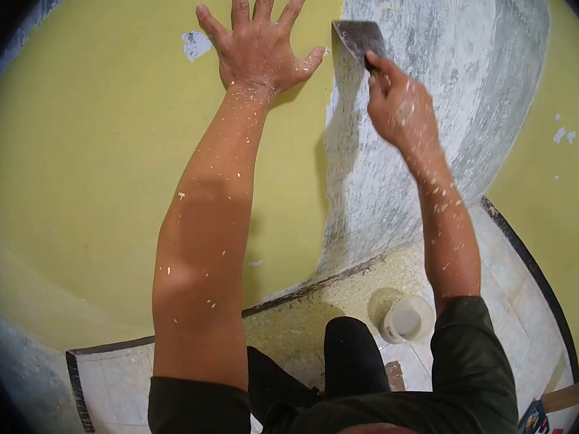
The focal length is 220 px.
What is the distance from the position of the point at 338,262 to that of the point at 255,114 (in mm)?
724

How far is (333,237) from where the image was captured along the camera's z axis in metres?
0.671

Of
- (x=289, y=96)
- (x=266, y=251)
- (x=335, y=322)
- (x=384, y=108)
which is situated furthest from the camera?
(x=335, y=322)

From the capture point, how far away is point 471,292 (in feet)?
0.688

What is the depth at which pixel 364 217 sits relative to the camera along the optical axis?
65.8 cm

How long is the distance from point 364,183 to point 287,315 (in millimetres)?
684

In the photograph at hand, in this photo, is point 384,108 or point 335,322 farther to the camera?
point 335,322

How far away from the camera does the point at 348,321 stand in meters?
0.667

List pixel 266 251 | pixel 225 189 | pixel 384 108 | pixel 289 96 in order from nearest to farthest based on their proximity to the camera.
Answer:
pixel 225 189 < pixel 384 108 < pixel 289 96 < pixel 266 251

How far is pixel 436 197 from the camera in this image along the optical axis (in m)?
0.207

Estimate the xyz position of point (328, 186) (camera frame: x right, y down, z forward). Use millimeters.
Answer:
(86, -68, 485)

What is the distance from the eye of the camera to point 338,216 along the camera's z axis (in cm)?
59.0

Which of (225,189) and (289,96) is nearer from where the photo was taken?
(225,189)

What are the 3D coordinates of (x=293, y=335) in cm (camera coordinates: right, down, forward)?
(1.0, 51.7, 86.9)

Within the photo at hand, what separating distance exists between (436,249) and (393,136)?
150 millimetres

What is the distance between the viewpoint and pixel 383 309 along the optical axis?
0.904 m

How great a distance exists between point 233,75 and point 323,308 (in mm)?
950

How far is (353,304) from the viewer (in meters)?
0.945

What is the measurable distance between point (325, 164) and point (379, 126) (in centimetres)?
21.5

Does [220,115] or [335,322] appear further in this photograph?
[335,322]

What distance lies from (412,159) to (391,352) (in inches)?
36.87

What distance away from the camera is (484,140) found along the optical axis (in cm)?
63.4

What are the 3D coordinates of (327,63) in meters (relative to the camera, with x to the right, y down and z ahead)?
(0.052, -0.229, 0.269)
